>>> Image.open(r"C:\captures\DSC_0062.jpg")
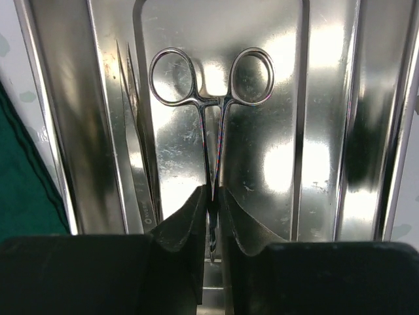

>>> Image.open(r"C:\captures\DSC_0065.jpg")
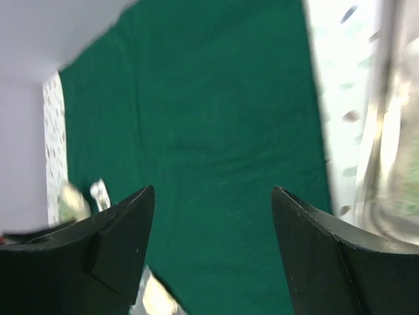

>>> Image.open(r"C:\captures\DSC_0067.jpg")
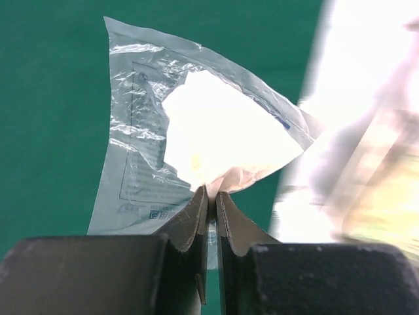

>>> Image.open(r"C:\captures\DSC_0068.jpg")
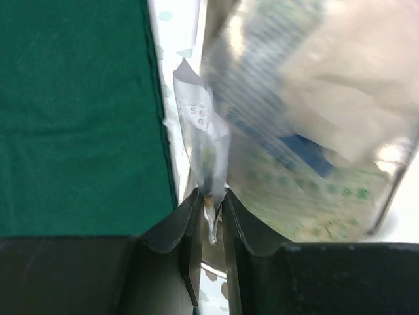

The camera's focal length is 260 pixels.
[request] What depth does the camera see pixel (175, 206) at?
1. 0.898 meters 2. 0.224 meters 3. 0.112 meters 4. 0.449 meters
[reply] 2.
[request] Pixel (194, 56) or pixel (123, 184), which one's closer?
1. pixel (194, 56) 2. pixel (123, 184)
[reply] 1.
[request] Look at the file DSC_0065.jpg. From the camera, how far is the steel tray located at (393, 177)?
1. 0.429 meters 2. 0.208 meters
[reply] 2.
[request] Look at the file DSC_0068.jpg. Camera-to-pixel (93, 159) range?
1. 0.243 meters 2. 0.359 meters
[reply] 1.
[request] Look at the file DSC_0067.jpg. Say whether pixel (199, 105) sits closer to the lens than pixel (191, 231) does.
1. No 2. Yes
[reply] 1.
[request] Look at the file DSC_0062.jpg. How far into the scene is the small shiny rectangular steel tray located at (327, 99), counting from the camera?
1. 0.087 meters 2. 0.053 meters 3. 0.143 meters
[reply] 3.
